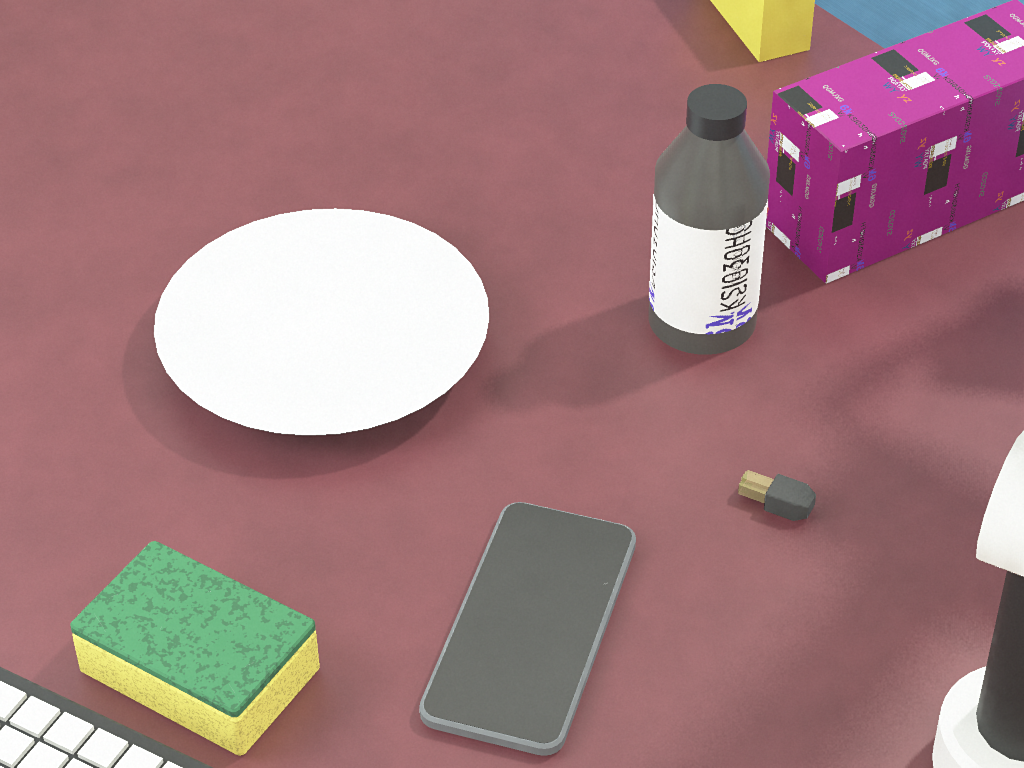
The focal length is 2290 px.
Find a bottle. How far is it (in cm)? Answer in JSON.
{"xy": [708, 227], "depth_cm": 116.7}
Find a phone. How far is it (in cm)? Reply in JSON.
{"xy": [529, 629], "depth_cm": 108.2}
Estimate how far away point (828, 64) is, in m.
1.414
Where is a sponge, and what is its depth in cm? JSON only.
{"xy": [196, 646], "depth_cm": 104.2}
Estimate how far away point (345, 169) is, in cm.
134.4
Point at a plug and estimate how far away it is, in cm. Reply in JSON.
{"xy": [779, 494], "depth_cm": 113.7}
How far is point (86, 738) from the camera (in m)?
1.031
